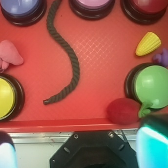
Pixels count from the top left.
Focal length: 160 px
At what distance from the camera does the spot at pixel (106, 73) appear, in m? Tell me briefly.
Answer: I'd estimate 0.298 meters.
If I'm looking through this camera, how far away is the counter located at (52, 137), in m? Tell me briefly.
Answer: Close to 0.289 meters.
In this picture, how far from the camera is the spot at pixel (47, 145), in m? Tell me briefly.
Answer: 0.287 meters or so.
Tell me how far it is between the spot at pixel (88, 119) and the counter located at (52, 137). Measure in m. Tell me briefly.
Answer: About 0.073 meters.
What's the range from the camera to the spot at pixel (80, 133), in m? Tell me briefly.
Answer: About 0.282 meters from the camera.
